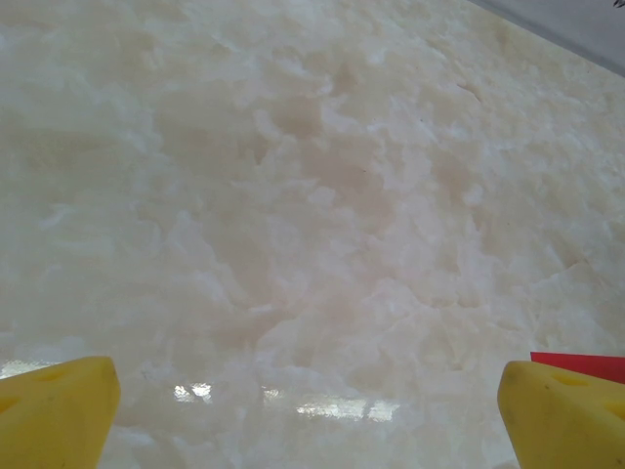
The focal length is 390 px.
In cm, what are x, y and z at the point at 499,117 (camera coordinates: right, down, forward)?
(17.7, -11.0, 34.8)

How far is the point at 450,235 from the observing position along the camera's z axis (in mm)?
285

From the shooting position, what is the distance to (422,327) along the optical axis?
0.26 m

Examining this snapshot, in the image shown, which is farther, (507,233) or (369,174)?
(507,233)

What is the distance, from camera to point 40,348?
17.8 cm

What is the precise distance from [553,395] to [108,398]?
0.10 meters

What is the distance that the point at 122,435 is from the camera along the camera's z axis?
18.0cm

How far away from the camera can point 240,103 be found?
25.3 centimetres

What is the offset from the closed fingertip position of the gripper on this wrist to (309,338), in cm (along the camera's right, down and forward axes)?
(0.1, 2.5, 13.2)

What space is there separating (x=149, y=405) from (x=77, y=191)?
0.385ft

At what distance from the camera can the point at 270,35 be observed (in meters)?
0.28

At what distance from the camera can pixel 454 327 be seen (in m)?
0.26

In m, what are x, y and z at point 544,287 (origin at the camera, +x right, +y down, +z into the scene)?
(0.191, 0.040, 0.306)

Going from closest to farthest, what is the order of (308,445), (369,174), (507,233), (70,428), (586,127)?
(70,428) → (308,445) → (369,174) → (507,233) → (586,127)

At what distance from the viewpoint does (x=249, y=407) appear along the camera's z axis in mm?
204

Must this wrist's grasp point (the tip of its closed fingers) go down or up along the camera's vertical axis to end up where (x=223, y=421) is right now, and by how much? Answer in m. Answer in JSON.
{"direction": "down", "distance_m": 0.061}

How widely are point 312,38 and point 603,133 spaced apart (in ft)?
1.09

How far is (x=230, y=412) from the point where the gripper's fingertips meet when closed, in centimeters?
12.7

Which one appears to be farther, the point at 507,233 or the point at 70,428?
the point at 507,233

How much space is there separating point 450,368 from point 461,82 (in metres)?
0.25

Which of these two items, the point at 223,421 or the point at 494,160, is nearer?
the point at 223,421

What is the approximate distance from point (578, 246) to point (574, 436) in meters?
0.33

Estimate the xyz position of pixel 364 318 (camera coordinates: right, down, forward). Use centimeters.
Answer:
(3.7, 5.0, 24.2)

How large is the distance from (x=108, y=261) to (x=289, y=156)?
0.414ft

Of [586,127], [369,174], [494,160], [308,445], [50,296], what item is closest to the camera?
[50,296]

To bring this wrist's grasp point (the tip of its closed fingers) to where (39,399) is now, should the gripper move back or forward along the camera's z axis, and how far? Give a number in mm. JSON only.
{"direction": "back", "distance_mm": 24}

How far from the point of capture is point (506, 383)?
0.09 metres
